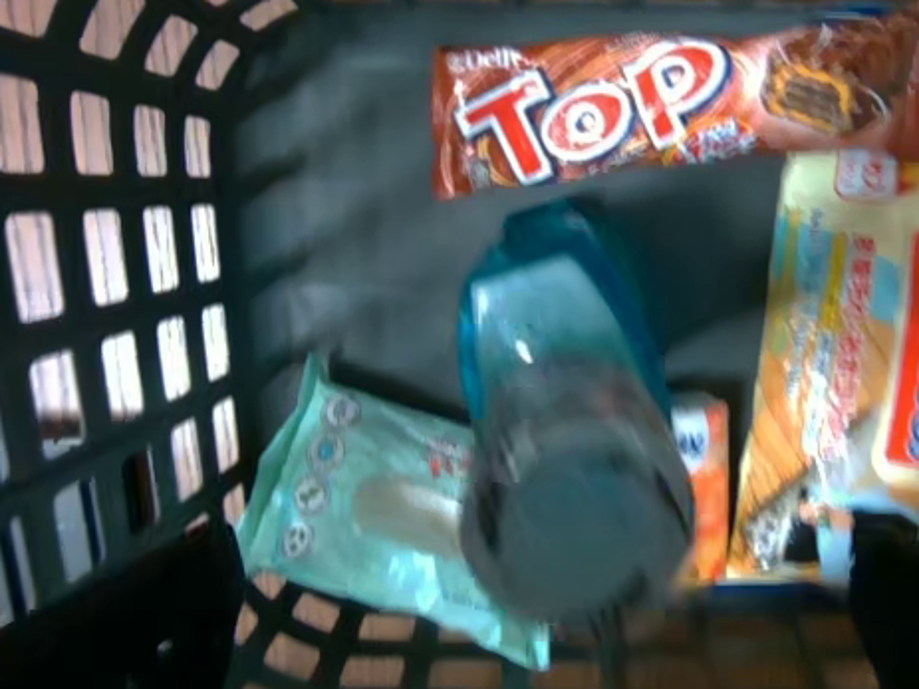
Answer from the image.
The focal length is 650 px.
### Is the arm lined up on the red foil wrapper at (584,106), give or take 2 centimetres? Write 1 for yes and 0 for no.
0

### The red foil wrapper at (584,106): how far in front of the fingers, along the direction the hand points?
163 millimetres.

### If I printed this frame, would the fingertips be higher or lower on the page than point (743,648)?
Higher.

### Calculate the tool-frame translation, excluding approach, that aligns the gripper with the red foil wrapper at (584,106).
Right: 15 millimetres; up: 45 millimetres.

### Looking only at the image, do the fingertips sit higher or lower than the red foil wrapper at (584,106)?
Lower.

